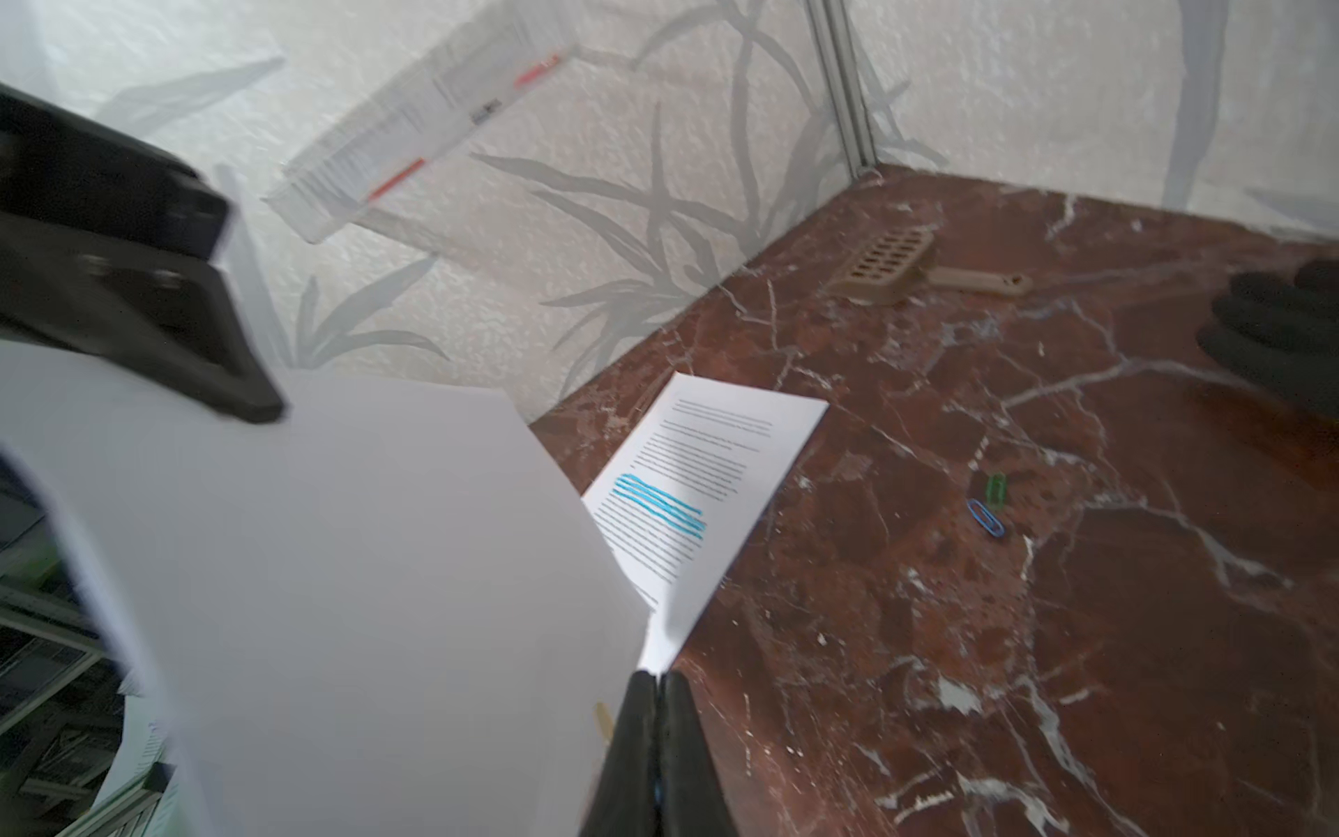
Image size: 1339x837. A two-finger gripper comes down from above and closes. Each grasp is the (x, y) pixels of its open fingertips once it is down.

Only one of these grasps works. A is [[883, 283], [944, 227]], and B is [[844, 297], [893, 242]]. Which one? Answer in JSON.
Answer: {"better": "B", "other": "finger_hits_object"}

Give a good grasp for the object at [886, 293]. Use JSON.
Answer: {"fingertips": [[875, 303], [939, 246]]}

